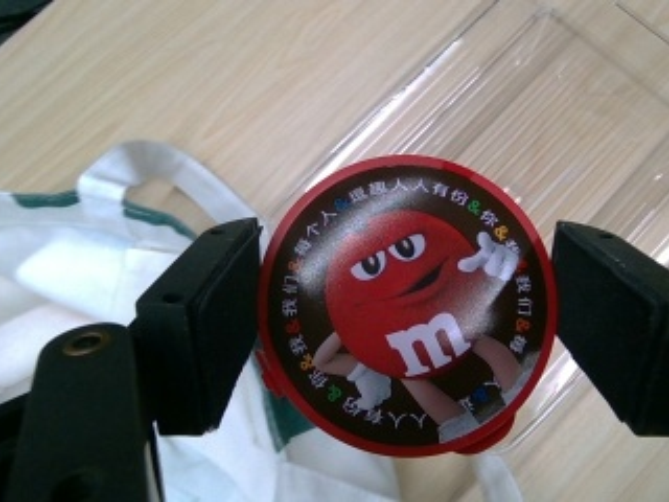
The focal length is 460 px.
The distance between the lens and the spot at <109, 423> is 5.7cm.
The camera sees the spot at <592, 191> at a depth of 28.5cm.
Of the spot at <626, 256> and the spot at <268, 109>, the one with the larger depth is the spot at <268, 109>.
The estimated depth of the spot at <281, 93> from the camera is 32.5cm.
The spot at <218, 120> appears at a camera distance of 32.7cm.
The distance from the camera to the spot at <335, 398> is 9.6cm.
